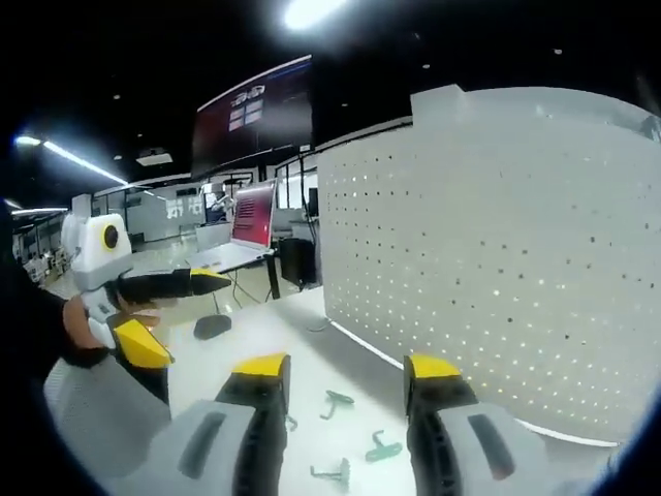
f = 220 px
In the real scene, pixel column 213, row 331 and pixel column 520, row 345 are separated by 557 millimetres, point to point.
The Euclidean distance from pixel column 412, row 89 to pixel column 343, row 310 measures 3174 millimetres.
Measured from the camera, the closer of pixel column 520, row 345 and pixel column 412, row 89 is pixel column 520, row 345.
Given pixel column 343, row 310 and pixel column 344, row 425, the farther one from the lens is pixel column 343, row 310.
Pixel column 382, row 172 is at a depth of 293 millimetres.
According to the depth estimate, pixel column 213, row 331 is 413 millimetres from the camera.
